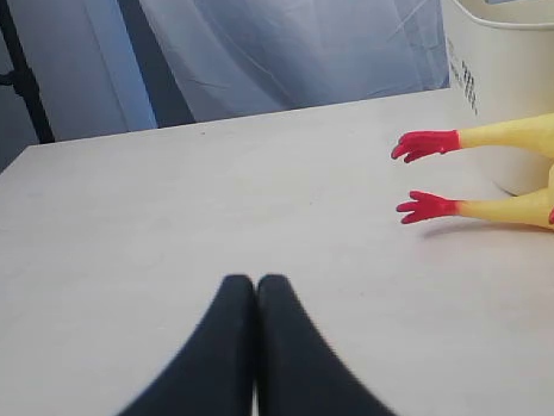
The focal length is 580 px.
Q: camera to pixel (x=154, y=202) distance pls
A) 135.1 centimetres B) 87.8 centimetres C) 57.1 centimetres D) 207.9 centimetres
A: C) 57.1 centimetres
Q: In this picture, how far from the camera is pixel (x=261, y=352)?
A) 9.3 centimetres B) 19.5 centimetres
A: A) 9.3 centimetres
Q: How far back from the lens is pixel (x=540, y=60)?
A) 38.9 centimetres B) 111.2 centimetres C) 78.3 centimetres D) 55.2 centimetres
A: A) 38.9 centimetres
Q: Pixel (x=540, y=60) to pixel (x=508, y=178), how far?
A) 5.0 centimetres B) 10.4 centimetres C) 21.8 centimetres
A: B) 10.4 centimetres
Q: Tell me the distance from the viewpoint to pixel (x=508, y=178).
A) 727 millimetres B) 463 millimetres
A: B) 463 millimetres
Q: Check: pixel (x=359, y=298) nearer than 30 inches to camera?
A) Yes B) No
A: A) Yes
